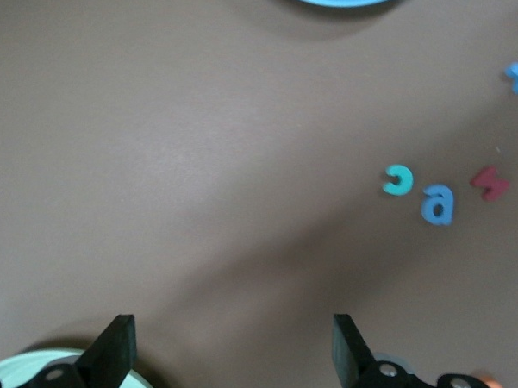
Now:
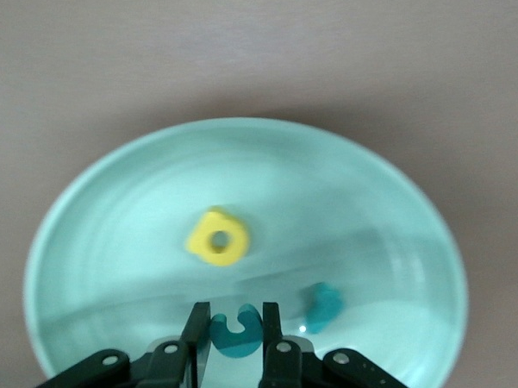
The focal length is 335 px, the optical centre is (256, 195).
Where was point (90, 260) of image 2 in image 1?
out of view
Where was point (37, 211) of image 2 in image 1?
out of view
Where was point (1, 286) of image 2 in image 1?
out of view
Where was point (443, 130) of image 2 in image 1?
[133, 315]
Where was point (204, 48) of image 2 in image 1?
[3, 320]
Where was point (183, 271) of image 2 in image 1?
out of view
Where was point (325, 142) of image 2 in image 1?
[53, 356]
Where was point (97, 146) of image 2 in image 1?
out of view
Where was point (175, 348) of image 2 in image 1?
on the gripper
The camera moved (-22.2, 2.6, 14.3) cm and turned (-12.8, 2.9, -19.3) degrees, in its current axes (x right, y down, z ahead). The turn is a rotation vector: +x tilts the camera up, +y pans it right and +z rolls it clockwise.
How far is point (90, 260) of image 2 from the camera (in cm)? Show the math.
Match in image 1: out of view, so can't triangulate
Estimated depth: about 15.2 cm
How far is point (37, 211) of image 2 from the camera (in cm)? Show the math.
Match in image 1: out of view, so can't triangulate
Estimated depth: about 16.0 cm
